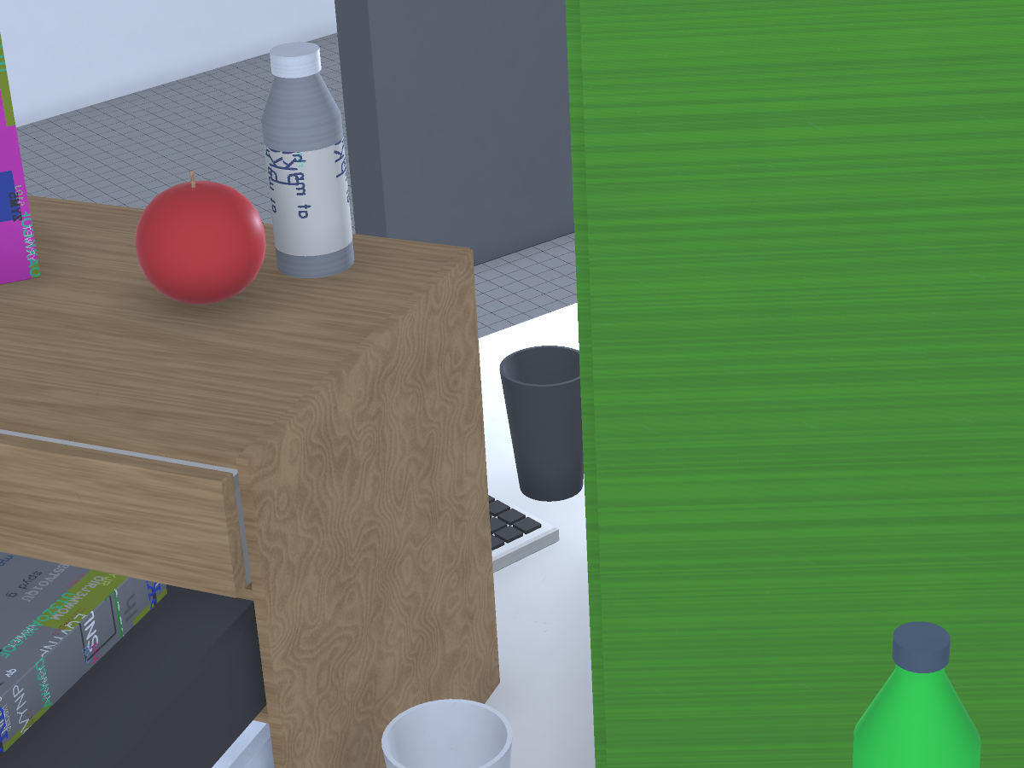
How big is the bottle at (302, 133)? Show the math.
Real size ≈ 14.5 cm
Edge pixels: (293, 43), (317, 277)
Size in the image = √((317 - 293)² + (277 - 43)²) = 235 px
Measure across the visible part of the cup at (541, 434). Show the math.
Real size ≈ 12.6 cm
Edge pixels: (538, 346), (544, 501)
Size in the image = √((544 - 538)² + (501 - 346)²) = 155 px
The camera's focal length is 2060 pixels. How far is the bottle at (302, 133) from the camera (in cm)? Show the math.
Distance from the camera = focal length × real size / size in the image = 2060 × 14.5 / 235 = 127.1 cm
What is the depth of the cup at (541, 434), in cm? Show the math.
Distance from the camera = focal length × real size / size in the image = 2060 × 12.6 / 155 = 167.5 cm
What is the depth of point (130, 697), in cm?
116.1
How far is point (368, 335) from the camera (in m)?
1.200
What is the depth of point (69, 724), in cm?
114.0
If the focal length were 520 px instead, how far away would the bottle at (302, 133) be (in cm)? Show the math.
Distance from the camera = focal length × real size / size in the image = 520 × 14.5 / 235 = 32.1 cm
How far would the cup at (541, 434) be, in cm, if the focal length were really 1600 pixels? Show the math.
Distance from the camera = focal length × real size / size in the image = 1600 × 12.6 / 155 = 130.1 cm
